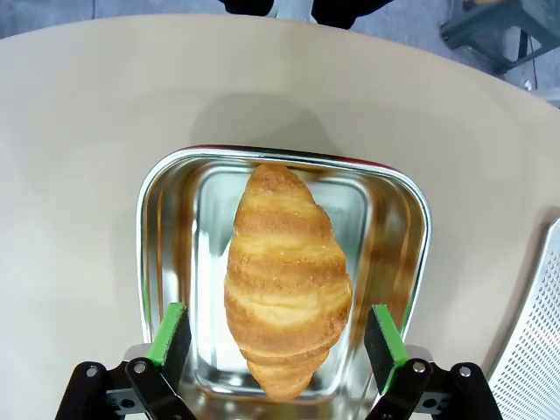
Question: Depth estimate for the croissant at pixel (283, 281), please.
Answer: 13.8 cm

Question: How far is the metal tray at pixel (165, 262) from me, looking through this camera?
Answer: 15.6 cm

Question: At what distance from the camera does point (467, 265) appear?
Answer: 19.1 cm

